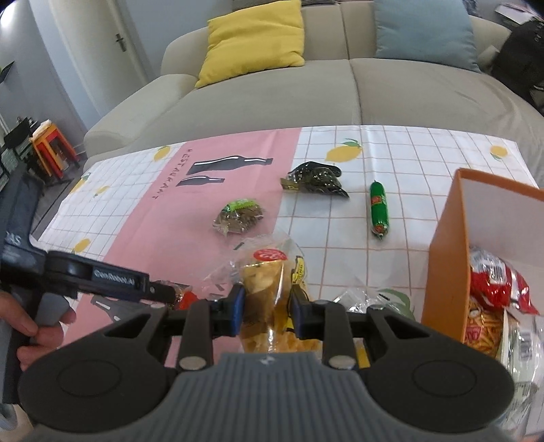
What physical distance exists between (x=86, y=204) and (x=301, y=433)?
695mm

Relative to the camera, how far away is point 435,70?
0.593 metres

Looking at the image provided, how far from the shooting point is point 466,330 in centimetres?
14.9

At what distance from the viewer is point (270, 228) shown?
1.100 feet

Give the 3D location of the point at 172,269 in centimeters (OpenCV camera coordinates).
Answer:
(-13.0, 5.6, 32.7)

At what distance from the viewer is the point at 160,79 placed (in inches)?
41.05

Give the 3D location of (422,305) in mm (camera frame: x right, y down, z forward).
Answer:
(158, 78, 219)

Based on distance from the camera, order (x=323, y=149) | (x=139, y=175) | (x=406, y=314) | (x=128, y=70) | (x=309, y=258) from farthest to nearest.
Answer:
(x=128, y=70) → (x=139, y=175) → (x=323, y=149) → (x=309, y=258) → (x=406, y=314)

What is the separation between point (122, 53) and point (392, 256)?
3.175 m

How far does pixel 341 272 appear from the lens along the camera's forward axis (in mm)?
269

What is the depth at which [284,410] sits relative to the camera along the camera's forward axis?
0.133 feet

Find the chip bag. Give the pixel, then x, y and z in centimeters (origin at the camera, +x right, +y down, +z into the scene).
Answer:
(272, 289), at (0.2, 3.1, 12.7)

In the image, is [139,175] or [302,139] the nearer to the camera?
[302,139]

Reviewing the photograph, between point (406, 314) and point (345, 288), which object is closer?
point (406, 314)

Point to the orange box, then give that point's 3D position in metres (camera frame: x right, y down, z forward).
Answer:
[449,258], at (0.143, 0.024, 0.164)

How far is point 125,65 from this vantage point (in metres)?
2.077

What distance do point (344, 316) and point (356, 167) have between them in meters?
0.343

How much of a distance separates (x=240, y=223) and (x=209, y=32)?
1.101 m

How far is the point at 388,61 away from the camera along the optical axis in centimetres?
71.0
